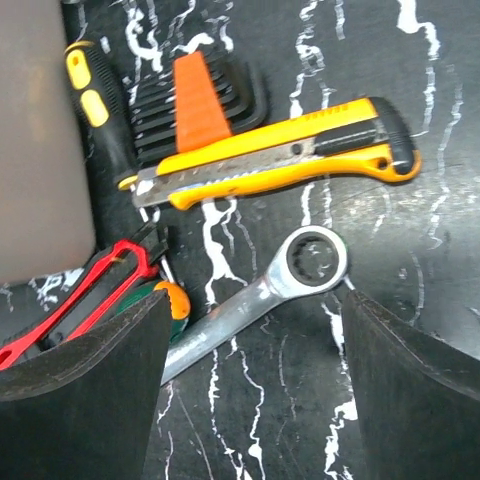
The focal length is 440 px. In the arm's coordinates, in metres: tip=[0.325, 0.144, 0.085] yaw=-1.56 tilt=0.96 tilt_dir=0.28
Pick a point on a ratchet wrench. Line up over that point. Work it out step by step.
Ratchet wrench: at (265, 290)
Where the gripper would land: (300, 288)
Error right in the image ≈ -0.018 m
Error up in the image ≈ -0.001 m
Image right, in the arm's axes = (cos(yaw), sin(yaw)) = (cos(-1.56), sin(-1.56)) = (0.011, -1.000)
Image up, in the arm's axes = (-sin(yaw), cos(yaw)) = (1.000, 0.011)
Move = error right · image right + error up · image up = -0.018 · (0.011, -1.000) + (-0.001) · (1.000, 0.011) = (-0.001, 0.018) m
Goal = tip + move = (0.325, 0.144) + (-0.001, 0.018) = (0.324, 0.162) m
Distance to move = √((-0.001)² + 0.018²) = 0.018 m
Lined up before moving (within 0.02 m)? 0.018 < 0.02, so yes
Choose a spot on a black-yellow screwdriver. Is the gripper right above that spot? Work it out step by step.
Black-yellow screwdriver: at (91, 99)
Where the gripper would land: (300, 288)
Error right in the image ≈ -0.110 m
Error up in the image ≈ 0.101 m
Image right, in the arm's axes = (cos(yaw), sin(yaw)) = (cos(-1.56), sin(-1.56)) = (0.011, -1.000)
Image up, in the arm's axes = (-sin(yaw), cos(yaw)) = (1.000, 0.011)
Move = error right · image right + error up · image up = -0.110 · (0.011, -1.000) + 0.101 · (1.000, 0.011) = (0.100, 0.111) m
Goal = tip + move = (0.325, 0.144) + (0.100, 0.111) = (0.425, 0.255) m
Distance to move = √(0.100² + 0.111²) = 0.149 m
Lined up (within 0.02 m)? 0.149 ≥ 0.02, so no
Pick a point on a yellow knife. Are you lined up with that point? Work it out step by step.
Yellow knife: at (276, 155)
Where the gripper would land: (300, 288)
Error right in the image ≈ -0.010 m
Error up in the image ≈ 0.064 m
Image right, in the arm's axes = (cos(yaw), sin(yaw)) = (cos(-1.56), sin(-1.56)) = (0.011, -1.000)
Image up, in the arm's axes = (-sin(yaw), cos(yaw)) = (1.000, 0.011)
Move = error right · image right + error up · image up = -0.010 · (0.011, -1.000) + 0.064 · (1.000, 0.011) = (0.064, 0.011) m
Goal = tip + move = (0.325, 0.144) + (0.064, 0.011) = (0.389, 0.155) m
Distance to move = √(0.064² + 0.011²) = 0.065 m
Lined up (within 0.02 m)? 0.065 ≥ 0.02, so no
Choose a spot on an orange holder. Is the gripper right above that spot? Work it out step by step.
Orange holder: at (196, 99)
Where the gripper would land: (300, 288)
Error right in the image ≈ -0.054 m
Error up in the image ≈ 0.098 m
Image right, in the arm's axes = (cos(yaw), sin(yaw)) = (cos(-1.56), sin(-1.56)) = (0.011, -1.000)
Image up, in the arm's axes = (-sin(yaw), cos(yaw)) = (1.000, 0.011)
Move = error right · image right + error up · image up = -0.054 · (0.011, -1.000) + 0.098 · (1.000, 0.011) = (0.097, 0.055) m
Goal = tip + move = (0.325, 0.144) + (0.097, 0.055) = (0.422, 0.199) m
Distance to move = √(0.097² + 0.055²) = 0.112 m
Lined up (within 0.02 m)? 0.112 ≥ 0.02, so no
